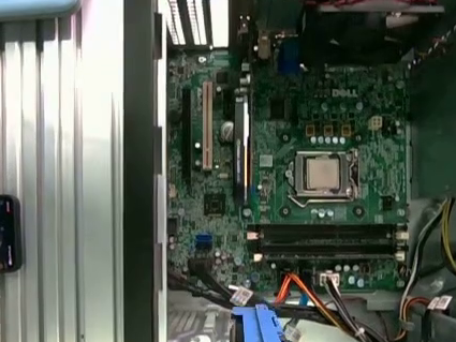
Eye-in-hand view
Input: Is the CPU socket less or more of a hazard to an arm working on the left side of the view than to one on the right?
Output: less
Input: Would the CPU socket be in the half of this photo touching the neighbouring image if the neighbour went on the right?
Output: yes
